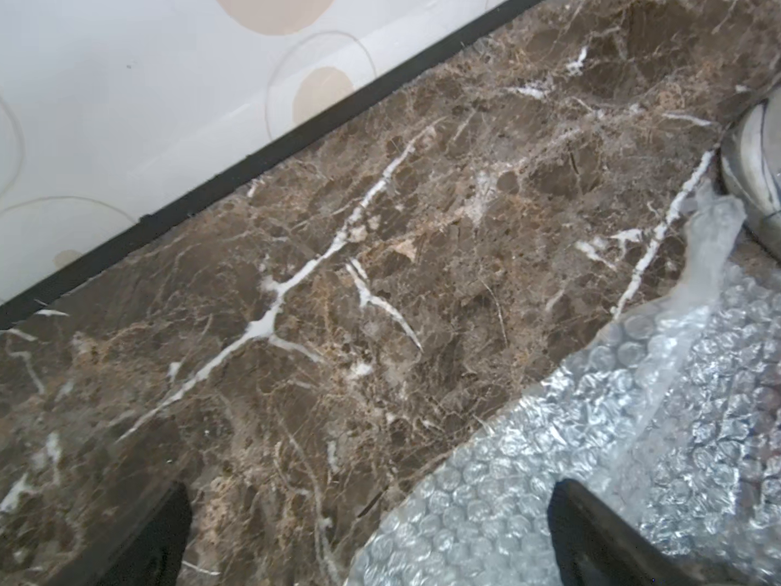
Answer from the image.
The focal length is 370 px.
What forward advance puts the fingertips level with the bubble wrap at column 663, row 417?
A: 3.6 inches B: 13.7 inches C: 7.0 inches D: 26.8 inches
A
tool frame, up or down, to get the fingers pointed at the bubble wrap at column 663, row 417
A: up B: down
B
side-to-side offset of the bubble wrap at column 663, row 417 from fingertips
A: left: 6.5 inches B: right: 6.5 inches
B
